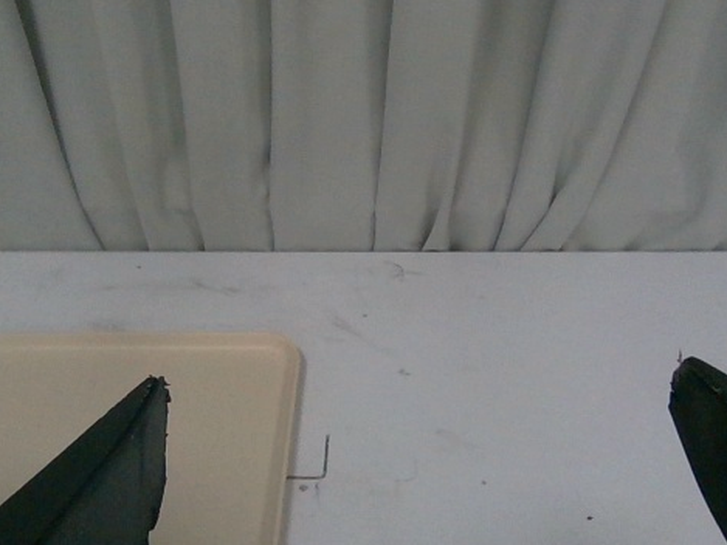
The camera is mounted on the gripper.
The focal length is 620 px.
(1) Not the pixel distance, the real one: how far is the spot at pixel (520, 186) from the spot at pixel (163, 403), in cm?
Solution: approx 51.2 cm
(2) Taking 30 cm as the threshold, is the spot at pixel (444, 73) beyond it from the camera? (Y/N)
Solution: Y
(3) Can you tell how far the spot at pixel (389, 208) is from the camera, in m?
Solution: Somewhere near 0.592 m.
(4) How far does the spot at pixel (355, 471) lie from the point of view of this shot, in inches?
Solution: Looks like 16.1 in.
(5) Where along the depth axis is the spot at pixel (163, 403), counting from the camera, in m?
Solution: I'd estimate 0.103 m.
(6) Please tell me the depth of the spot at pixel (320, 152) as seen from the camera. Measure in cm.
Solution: The camera is 55.1 cm from the spot at pixel (320, 152).
